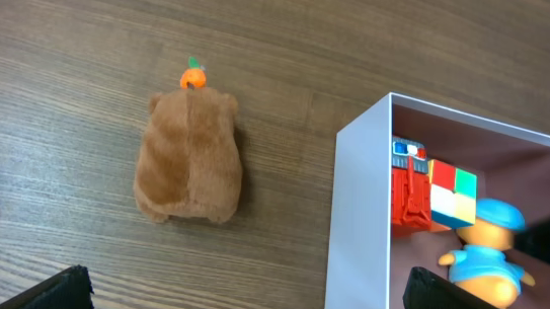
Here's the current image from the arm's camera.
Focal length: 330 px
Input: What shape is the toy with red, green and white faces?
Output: A cube
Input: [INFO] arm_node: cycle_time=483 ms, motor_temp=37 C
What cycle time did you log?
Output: The logged cycle time was 483 ms.
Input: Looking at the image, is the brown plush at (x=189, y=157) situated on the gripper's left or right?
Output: Left.
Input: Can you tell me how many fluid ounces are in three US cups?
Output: Three US cups equal 24 US fluid ounces.
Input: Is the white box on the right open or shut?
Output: Open
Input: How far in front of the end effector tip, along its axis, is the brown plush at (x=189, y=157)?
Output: Approx. 12.5 centimetres.
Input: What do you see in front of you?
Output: A brown plush animal with a small orange ornament on its head sits on a wooden surface, beside a box holding a red toy vehicle, a colorful cube and a toy figure in a blue hat.
